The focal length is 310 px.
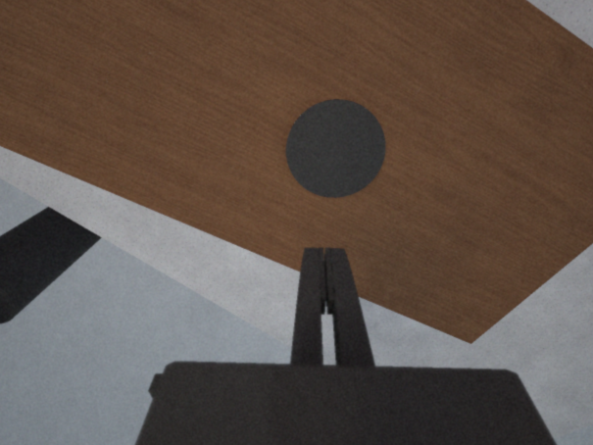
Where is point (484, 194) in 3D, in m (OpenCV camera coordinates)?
(0.183, -0.027, 0.299)

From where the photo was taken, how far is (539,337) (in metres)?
0.393

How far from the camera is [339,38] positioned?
24.2cm

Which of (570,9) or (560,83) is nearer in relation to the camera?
(570,9)

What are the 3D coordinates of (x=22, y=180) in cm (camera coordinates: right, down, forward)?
(-28.0, -4.2, 32.1)

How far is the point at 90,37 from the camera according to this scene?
9.90 inches

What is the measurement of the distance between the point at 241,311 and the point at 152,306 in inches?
55.65

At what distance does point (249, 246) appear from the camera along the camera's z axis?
13.55 inches

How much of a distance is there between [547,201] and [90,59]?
1.413 ft

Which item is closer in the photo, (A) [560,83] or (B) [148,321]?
(A) [560,83]

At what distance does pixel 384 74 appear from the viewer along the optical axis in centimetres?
25.2

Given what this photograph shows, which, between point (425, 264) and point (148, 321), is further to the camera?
point (148, 321)

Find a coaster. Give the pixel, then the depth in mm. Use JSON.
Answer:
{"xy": [335, 148], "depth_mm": 280}

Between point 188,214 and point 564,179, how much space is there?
1.204 ft

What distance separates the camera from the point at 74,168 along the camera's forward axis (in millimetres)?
309

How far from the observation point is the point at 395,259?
13.47 inches

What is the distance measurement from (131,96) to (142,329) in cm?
172.9

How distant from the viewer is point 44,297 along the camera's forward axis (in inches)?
63.38
